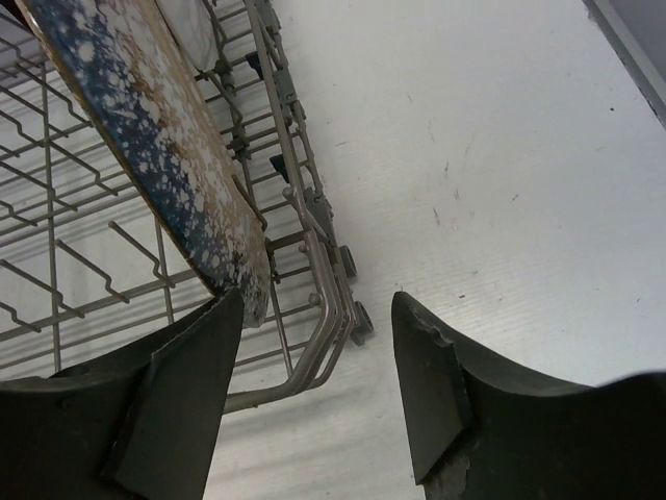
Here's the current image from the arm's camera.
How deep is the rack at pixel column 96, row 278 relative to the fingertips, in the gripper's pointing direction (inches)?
5.8 in
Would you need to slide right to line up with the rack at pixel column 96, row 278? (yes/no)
no
